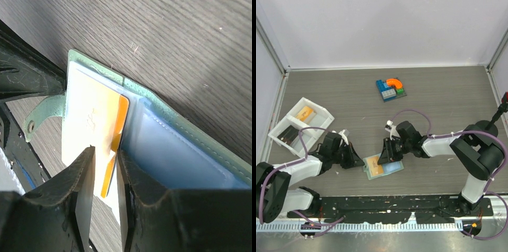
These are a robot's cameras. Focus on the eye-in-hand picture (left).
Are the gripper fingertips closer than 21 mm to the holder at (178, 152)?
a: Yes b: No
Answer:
b
